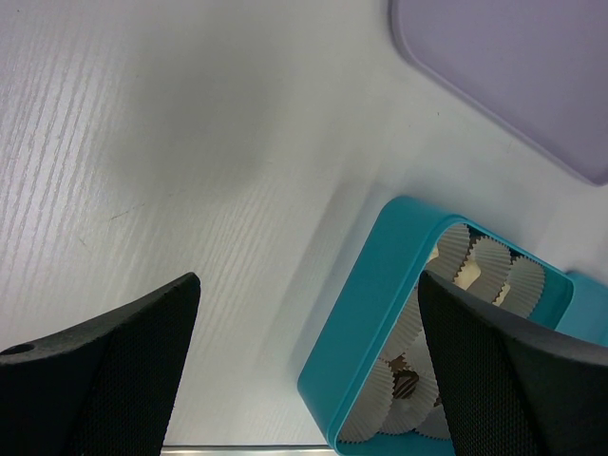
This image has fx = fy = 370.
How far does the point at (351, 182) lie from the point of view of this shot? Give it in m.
Close to 0.259 m.
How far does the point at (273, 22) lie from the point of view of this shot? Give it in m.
Close to 0.206 m.
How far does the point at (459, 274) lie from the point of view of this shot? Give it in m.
Close to 0.306 m.
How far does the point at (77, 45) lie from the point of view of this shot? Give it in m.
Close to 0.174 m.
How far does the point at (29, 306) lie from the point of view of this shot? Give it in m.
Close to 0.199 m.
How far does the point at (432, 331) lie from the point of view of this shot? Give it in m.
Close to 0.129 m.
